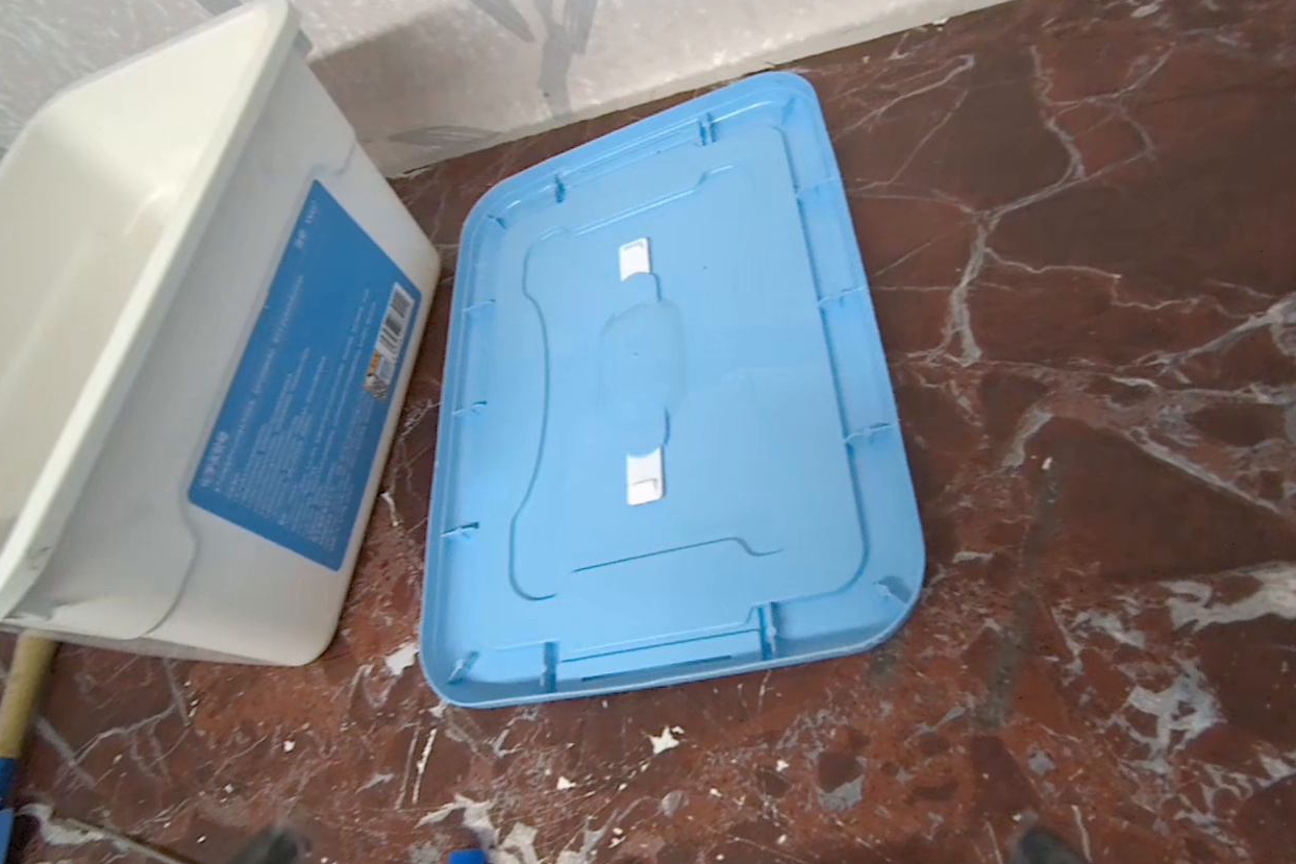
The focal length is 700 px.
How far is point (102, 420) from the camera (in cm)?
27.1
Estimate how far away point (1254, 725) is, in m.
0.234
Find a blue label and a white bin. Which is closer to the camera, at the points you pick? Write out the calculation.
Blue label: at (292, 443), depth ≈ 37.0 cm
White bin: at (98, 461), depth ≈ 27.5 cm
Depths: 27.5 < 37.0
Closer to the camera: white bin
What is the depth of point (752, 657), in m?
0.300
